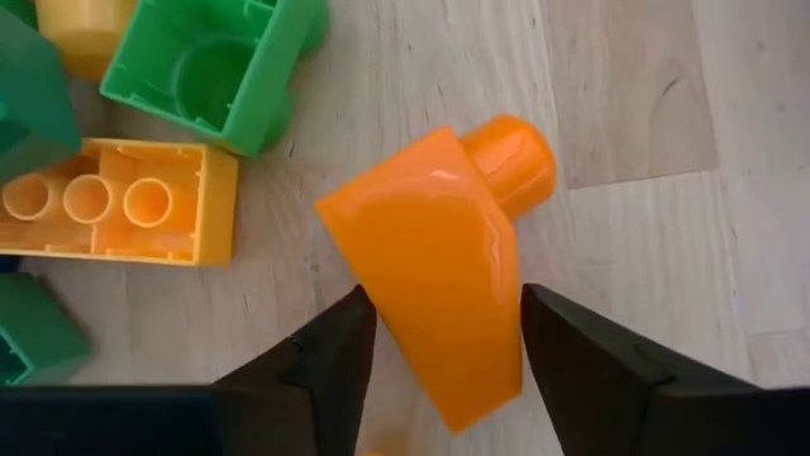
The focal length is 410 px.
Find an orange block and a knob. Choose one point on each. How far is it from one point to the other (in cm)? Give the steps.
Orange block: pixel (437, 274), depth ≈ 9.4 cm
Knob: pixel (513, 158), depth ≈ 9.9 cm
Gap in the image plane ≈ 3.3 cm
Depth gap = 9.9 − 9.4 = 0.5 cm
Total distance = √(gap in the image plane² + depth gap²) = √(3.3² + 0.5²) = 3.3 cm
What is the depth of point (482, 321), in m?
0.096
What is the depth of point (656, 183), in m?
0.124
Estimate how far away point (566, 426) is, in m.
0.081
